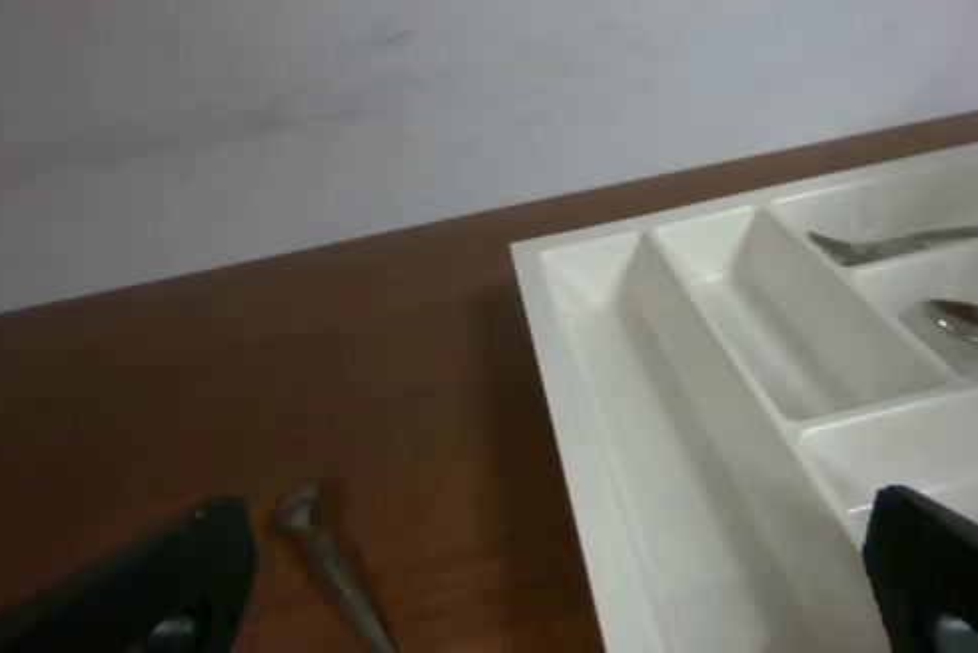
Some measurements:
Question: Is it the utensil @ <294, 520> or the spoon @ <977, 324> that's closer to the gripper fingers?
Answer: the utensil

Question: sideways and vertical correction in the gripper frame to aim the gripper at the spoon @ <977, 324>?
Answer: right: 23.1 cm; down: 10.1 cm

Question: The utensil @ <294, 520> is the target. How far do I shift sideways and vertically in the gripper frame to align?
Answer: left: 13.3 cm; down: 16.6 cm

